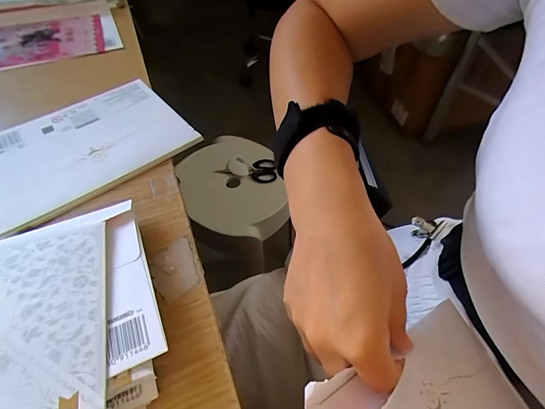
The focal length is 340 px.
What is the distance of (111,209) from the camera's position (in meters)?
0.26

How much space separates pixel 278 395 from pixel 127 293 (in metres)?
0.25

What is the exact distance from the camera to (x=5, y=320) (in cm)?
19.3

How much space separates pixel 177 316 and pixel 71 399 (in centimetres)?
6.9

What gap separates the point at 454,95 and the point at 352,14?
1269 mm

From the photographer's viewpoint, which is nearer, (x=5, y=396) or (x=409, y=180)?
(x=5, y=396)

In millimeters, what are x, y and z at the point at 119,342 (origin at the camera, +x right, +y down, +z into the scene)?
(-86, 78, 189)

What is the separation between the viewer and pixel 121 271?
0.22m

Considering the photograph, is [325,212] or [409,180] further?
[409,180]

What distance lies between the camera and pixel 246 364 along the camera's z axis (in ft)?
1.19

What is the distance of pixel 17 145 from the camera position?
1.023 feet

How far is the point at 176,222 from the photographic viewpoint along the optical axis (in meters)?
0.27

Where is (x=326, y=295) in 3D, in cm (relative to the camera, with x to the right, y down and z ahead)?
(3.0, 5.0, 18.3)

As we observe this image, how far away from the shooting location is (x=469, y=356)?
25.3 centimetres

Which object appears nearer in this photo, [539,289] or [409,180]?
[539,289]

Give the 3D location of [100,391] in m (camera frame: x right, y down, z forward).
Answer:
(-0.088, 0.095, 0.171)

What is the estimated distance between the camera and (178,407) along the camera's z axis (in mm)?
189

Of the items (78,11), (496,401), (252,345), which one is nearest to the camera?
(496,401)

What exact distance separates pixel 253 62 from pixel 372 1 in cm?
156.6

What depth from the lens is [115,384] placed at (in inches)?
6.95

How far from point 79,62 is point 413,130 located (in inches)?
55.64

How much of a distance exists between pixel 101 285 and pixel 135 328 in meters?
0.04

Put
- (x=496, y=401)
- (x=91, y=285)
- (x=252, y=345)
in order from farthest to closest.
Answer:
(x=252, y=345)
(x=496, y=401)
(x=91, y=285)
